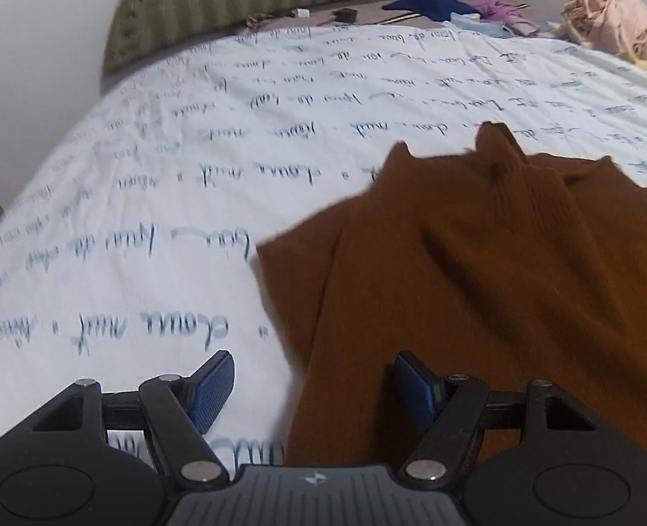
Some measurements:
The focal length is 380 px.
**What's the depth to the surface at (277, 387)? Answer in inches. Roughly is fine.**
The surface at (277, 387) sits about 7 in away.

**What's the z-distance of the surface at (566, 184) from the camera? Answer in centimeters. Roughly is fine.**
The camera is 28 cm from the surface at (566, 184).

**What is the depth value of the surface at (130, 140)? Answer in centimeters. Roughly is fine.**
It's about 36 cm away.

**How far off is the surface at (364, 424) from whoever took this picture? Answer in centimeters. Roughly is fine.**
15 cm.

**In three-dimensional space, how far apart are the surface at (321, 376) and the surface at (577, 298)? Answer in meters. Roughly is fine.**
They're about 0.16 m apart.

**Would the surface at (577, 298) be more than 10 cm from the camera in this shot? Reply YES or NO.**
YES

